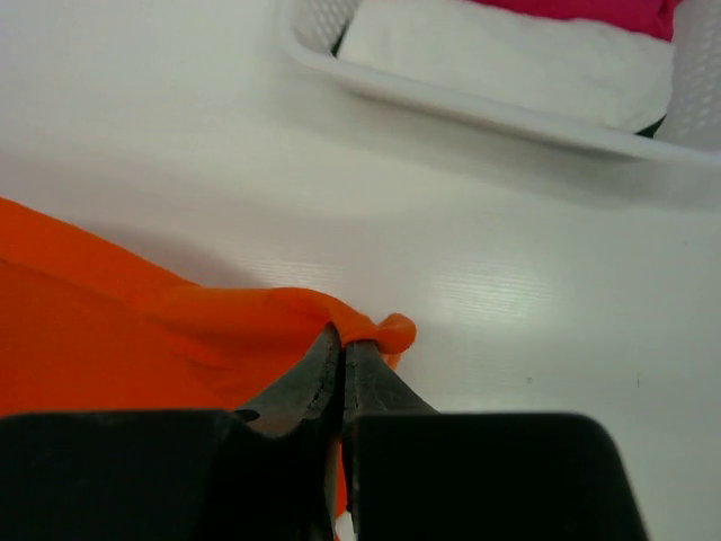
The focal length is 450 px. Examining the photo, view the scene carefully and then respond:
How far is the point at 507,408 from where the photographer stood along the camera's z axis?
1.278 ft

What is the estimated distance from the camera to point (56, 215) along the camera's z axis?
0.443m

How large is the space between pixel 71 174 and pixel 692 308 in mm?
606

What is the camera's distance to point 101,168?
1.466ft

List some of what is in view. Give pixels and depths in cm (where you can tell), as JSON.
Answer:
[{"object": "pink cloth", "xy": [586, 14]}, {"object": "folded white cloth", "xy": [496, 56], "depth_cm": 37.7}]

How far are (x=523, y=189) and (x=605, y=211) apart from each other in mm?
77

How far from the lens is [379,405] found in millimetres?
80

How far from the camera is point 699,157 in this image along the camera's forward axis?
31.4 centimetres

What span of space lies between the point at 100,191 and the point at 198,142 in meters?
0.110

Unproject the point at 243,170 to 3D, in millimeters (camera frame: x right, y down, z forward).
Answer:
(-116, -101, 436)

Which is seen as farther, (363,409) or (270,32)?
(270,32)

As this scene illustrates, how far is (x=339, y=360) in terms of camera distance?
109 millimetres

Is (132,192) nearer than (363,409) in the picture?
No

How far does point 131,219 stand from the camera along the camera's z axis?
1.434 feet

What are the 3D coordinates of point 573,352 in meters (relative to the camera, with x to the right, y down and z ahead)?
(0.187, 0.070, 0.393)

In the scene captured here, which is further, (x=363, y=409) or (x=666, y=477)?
(x=666, y=477)

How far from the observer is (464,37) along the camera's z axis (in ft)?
1.227

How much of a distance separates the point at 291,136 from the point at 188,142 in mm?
104
